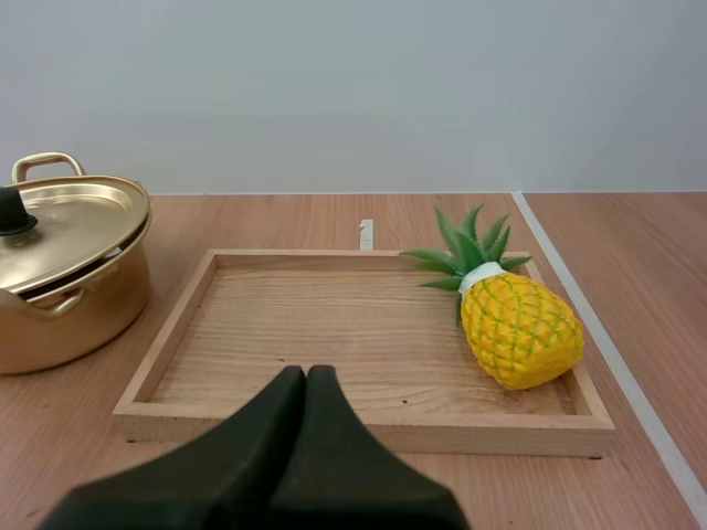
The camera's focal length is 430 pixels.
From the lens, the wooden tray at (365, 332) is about 29.5 cm away.
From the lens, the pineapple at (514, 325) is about 22.4 cm away.
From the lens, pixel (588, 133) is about 43.4 cm away.
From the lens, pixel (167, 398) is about 25.2 cm away.
